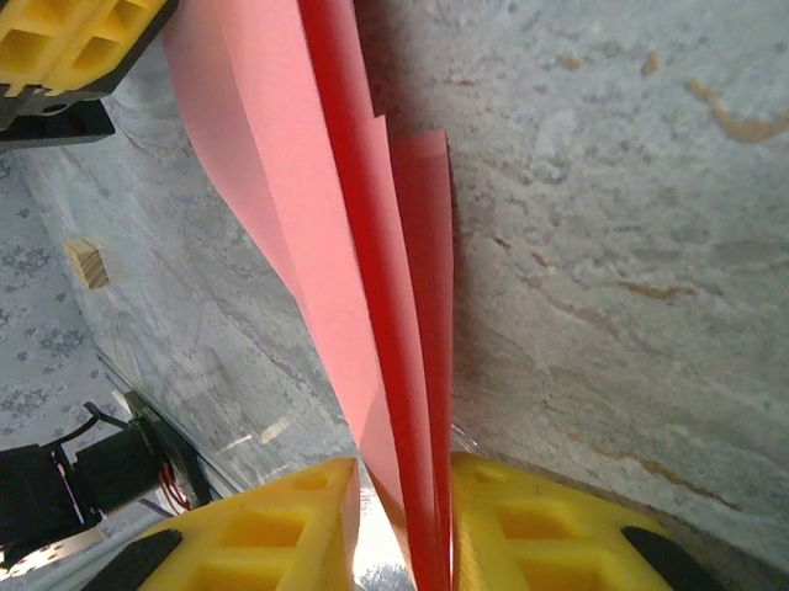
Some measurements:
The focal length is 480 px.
left or right the small tan block at (83, 255) - Left.
side shift to align with the paper at (269, 79) - Left: 2cm.
gripper-frame up/down to the paper at (269, 79) - Up: 7cm.
fingertips to the small tan block at (83, 255) along approach axis - 27cm.
end effector to the paper at (269, 79) axial - 2cm.
